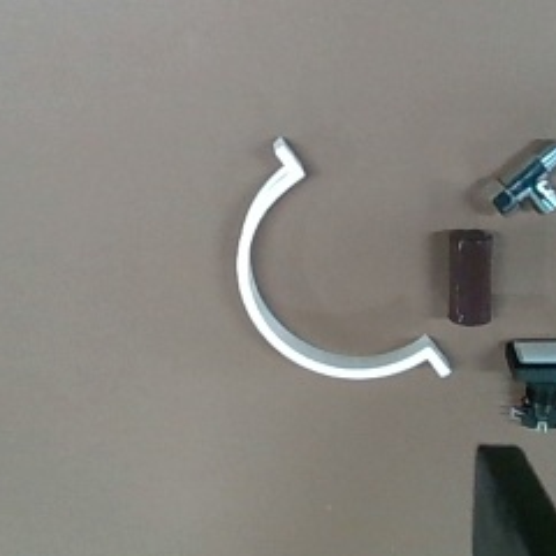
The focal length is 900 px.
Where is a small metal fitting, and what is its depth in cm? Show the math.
Position in the image: (527, 174)
Endpoints: (526, 204), (536, 142)
Apparent size = √((536 - 526)² + (204 - 142)²) = 63 px
True size ≈ 4.4 cm
Depth = focal length × true size / apparent size = 900 × 4.4 / 63 = 62.9 cm
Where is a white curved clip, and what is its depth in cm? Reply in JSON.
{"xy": [357, 367], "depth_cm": 62.8}
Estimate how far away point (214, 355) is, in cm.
65.2
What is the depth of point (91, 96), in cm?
62.0
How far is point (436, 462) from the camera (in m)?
0.66
